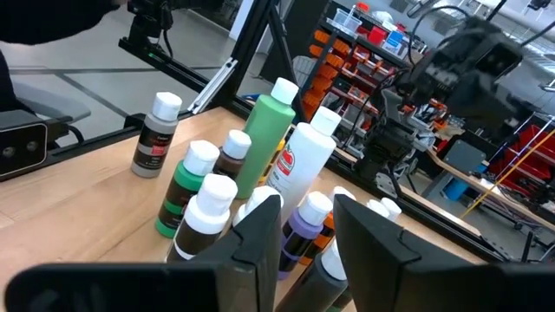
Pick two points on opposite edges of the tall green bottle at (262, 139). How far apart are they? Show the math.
Actual size ~ 4.5 cm
Opposite edges: (244, 130), (277, 146)
Size in the image = sqrt((277 - 244)**2 + (146 - 130)**2) = 37 px
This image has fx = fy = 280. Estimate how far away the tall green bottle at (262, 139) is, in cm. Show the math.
Depth = focal length * actual size / size in the image = 280 * 4.5 / 37 = 34.1 cm
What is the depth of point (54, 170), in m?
0.277
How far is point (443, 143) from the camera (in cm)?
212.6
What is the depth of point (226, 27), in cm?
521.0
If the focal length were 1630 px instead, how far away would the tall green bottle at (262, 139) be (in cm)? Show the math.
Depth = focal length * actual size / size in the image = 1630 * 4.5 / 37 = 198.2 cm
